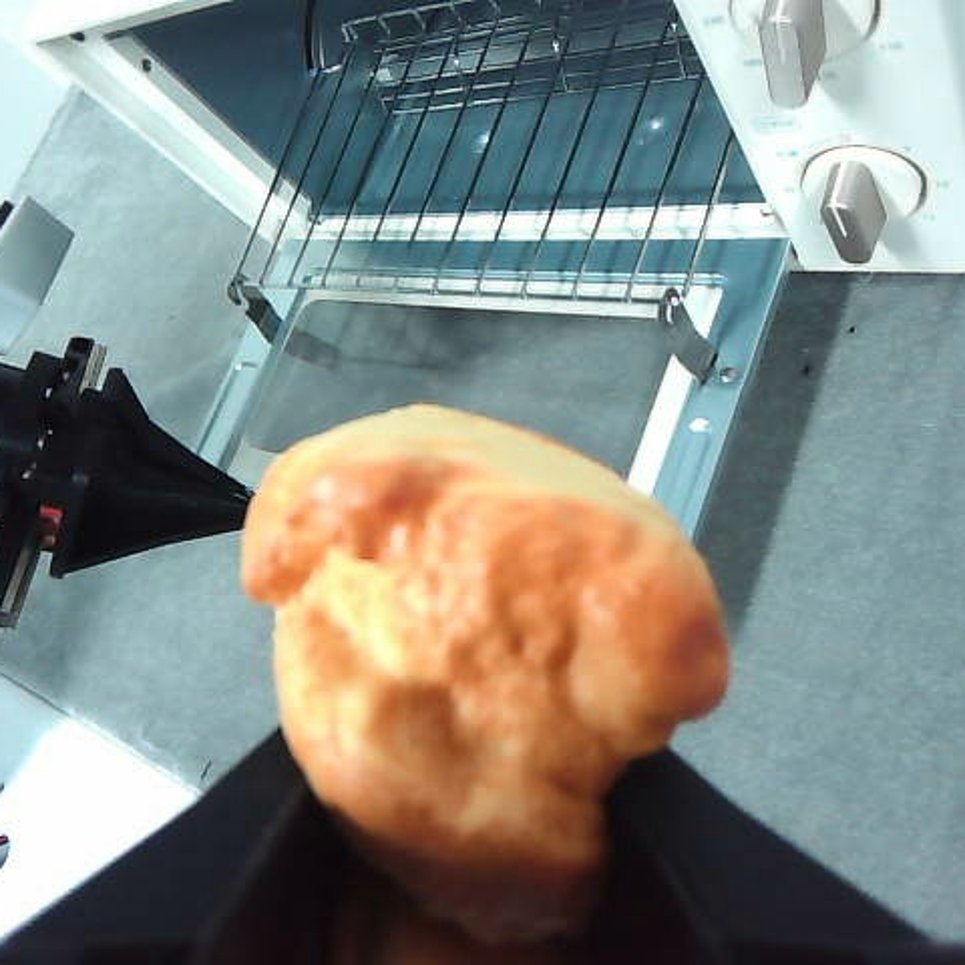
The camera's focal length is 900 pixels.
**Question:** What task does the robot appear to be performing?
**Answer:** Handling bread at a toaster oven

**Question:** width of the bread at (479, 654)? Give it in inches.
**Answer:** 1.7 in

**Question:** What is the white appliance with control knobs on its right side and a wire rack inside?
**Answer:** A toaster oven

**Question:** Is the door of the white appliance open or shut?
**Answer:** Open

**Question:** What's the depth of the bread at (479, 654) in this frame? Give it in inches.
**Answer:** 3.1 in

